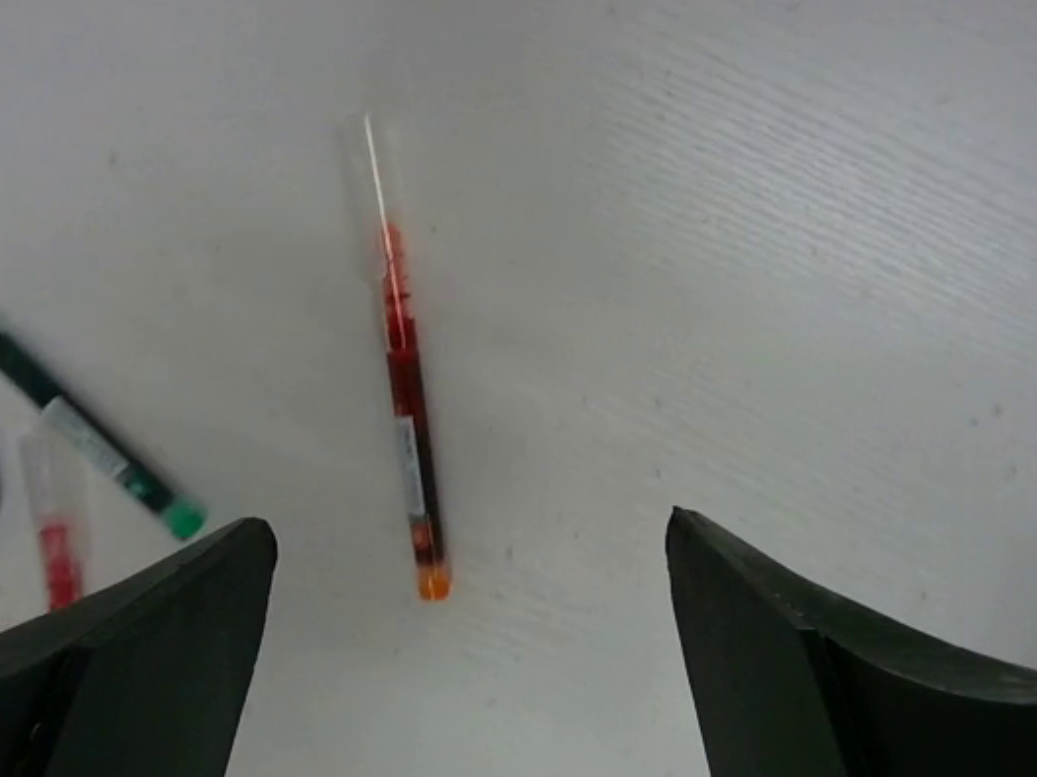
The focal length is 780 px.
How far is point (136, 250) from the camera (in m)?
0.228
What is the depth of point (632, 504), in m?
0.232
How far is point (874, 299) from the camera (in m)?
0.214
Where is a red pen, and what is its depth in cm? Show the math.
Location: (398, 313)
Endpoints: (369, 116), (437, 599)
Size in pixels = sqrt((437 - 369)^2 + (599 - 116)^2) = 488 px
True size ≈ 14.2 cm
Depth = focal length * true size / size in pixels = 780 * 14.2 / 488 = 22.7 cm
